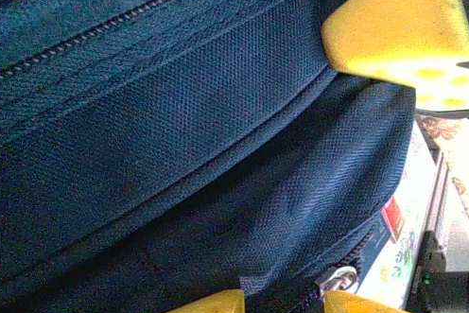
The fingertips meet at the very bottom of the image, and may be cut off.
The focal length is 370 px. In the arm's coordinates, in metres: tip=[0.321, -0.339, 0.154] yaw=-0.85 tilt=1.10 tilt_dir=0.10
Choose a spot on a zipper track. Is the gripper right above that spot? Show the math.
Zipper track: pixel (130, 15)
Going straight down, the gripper lands at: (270, 307)
Error right in the image ≈ -0.052 m
Error up in the image ≈ 0.053 m
Image right, in the arm's axes = (cos(yaw), sin(yaw)) = (cos(-0.85), sin(-0.85)) = (0.660, -0.751)
Image up, in the arm's axes = (-sin(yaw), cos(yaw)) = (0.751, 0.660)
Move = error right · image right + error up · image up = -0.052 · (0.660, -0.751) + 0.053 · (0.751, 0.660) = (0.005, 0.074) m
Target = tip + move = (0.321, -0.339) + (0.005, 0.074) = (0.326, -0.265) m
Length of the move = √(0.005² + 0.074²) = 0.074 m
Lined up (within 0.02 m)? 0.074 ≥ 0.02, so no
